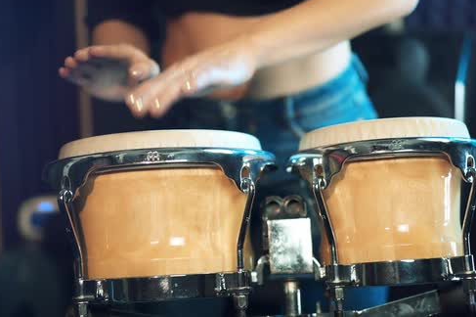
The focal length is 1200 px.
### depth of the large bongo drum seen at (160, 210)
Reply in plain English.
Depth: 129 cm.

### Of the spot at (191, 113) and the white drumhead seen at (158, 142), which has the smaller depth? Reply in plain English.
The white drumhead seen at (158, 142), it seems.

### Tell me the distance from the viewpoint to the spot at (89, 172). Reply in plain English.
Maybe 131 cm.

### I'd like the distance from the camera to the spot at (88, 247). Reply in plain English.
It's about 133 cm away.

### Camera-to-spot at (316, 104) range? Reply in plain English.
150 cm from the camera.

